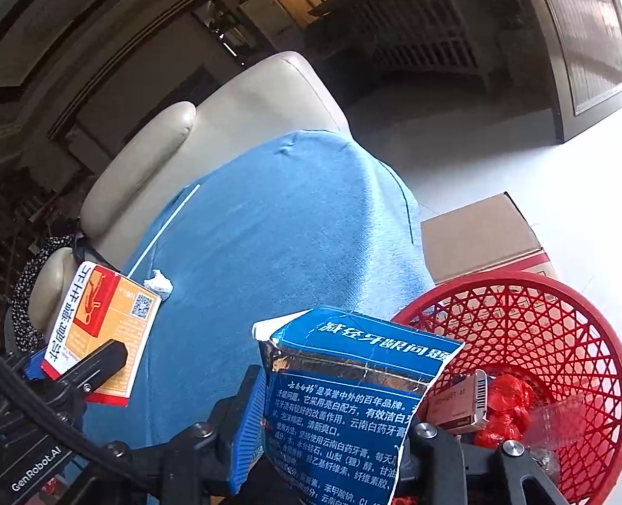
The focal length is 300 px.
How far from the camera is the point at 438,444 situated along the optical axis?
0.063 m

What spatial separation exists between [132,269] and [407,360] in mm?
837

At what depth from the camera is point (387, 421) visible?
70mm

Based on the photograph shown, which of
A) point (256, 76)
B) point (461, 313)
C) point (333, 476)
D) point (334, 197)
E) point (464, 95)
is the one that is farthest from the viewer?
point (464, 95)

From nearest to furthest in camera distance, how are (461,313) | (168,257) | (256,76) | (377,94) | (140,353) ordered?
(140,353), (461,313), (168,257), (256,76), (377,94)

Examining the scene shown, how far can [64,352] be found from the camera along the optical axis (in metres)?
0.131

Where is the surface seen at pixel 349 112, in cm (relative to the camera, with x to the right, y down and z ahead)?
(31.8, -119.8, 235.0)

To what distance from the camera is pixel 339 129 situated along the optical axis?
0.952 metres

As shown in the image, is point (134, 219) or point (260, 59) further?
point (260, 59)

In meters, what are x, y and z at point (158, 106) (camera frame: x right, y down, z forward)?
(-2.316, -2.338, 3.855)

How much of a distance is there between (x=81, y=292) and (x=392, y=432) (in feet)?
0.610

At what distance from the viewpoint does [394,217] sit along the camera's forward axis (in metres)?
0.315

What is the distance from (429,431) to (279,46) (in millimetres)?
4819

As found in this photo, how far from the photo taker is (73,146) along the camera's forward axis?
3511 millimetres

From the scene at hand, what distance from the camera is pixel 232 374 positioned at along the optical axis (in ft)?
0.841

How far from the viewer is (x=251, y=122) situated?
2.706 feet

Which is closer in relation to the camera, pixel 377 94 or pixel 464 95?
pixel 464 95

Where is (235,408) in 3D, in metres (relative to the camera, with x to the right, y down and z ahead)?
(-0.024, 0.048, 0.083)

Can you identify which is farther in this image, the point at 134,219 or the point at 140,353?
the point at 134,219

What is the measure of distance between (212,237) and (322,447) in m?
0.460

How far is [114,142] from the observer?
381.5 cm

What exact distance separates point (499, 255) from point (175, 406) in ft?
1.507

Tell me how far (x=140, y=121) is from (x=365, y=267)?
496.8 centimetres
